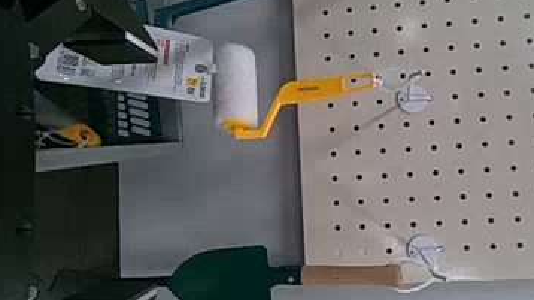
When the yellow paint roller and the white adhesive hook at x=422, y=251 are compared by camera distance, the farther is the white adhesive hook.
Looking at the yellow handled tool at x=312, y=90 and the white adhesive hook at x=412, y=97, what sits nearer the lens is the yellow handled tool.
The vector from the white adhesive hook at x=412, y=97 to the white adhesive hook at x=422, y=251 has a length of 0.178 meters.
